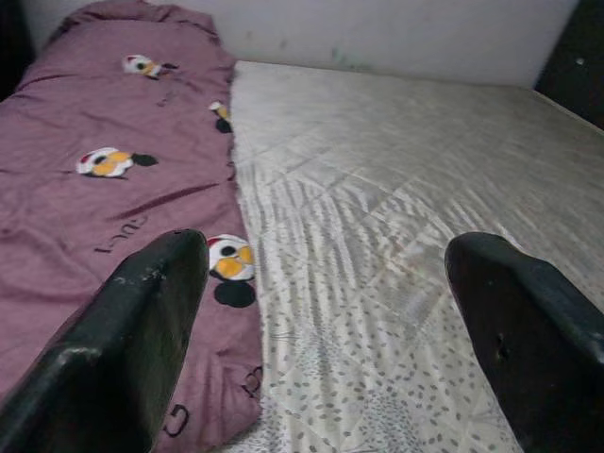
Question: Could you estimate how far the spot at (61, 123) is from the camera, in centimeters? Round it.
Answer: Around 79 cm

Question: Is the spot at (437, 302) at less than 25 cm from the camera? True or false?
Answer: False

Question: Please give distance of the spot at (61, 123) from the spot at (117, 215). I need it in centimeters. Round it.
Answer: Around 36 cm

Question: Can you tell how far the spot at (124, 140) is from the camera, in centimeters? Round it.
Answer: Around 77 cm

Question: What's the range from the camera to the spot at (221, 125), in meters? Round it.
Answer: Around 0.85 m

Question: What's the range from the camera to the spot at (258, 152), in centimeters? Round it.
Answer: Around 85 cm

